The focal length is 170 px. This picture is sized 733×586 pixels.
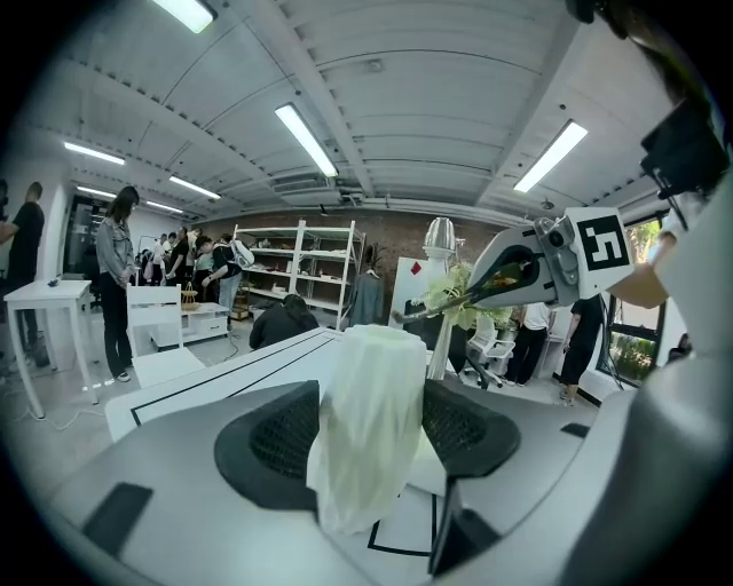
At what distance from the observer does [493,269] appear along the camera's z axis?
18.0cm

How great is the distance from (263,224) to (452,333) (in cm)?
464.6

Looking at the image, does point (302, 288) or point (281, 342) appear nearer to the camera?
point (281, 342)

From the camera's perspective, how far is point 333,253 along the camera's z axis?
2756 millimetres

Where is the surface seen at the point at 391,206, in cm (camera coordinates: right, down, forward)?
(40.7, -157.9, 282.5)

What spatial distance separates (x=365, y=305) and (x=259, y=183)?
3.38 m

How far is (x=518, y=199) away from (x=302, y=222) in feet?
12.34

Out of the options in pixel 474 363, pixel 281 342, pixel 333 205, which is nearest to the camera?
pixel 281 342

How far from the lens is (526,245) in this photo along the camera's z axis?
0.502 feet

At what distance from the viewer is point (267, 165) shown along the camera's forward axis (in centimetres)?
241.5

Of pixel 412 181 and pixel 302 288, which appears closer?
pixel 412 181

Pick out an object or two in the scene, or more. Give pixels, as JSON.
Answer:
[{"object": "ceiling", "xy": [389, 104]}]

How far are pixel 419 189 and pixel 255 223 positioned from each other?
4009 mm

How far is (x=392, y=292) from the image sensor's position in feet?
10.12

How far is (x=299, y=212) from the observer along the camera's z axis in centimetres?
353.3

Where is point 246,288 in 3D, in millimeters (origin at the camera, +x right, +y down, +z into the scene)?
(-2485, -148, 3131)

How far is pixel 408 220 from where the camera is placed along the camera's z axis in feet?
9.94

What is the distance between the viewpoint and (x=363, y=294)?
8.882 feet
